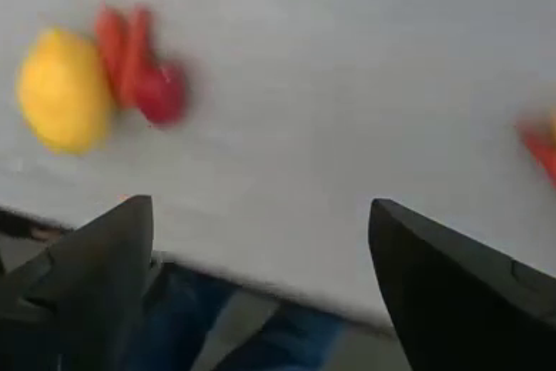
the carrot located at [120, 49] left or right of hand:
left
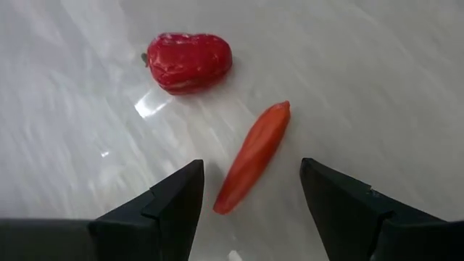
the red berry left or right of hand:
left
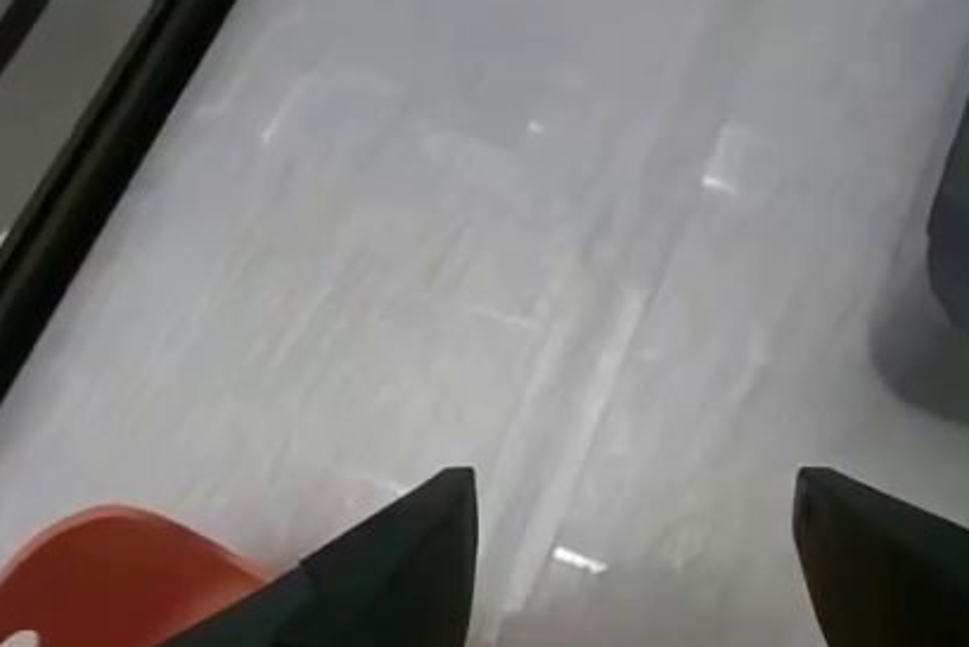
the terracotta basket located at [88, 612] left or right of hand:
left
